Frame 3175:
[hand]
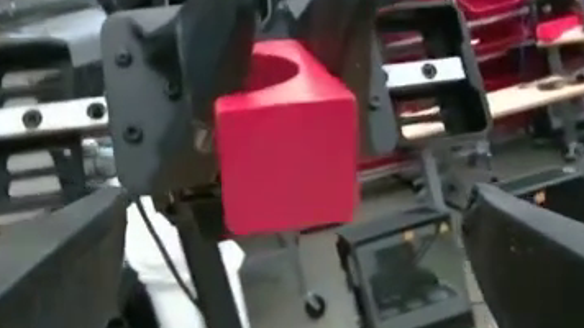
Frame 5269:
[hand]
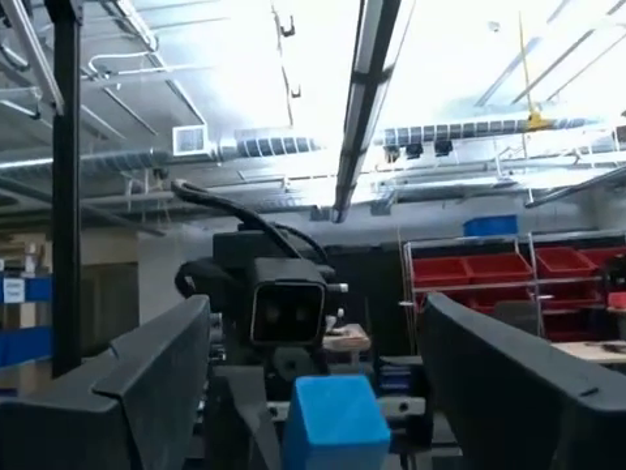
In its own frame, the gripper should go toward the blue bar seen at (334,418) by 0.4 inches right and 2.3 inches down.
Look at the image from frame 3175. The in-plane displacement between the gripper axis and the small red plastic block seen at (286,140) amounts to 0.1 inches left and 0.4 inches up.
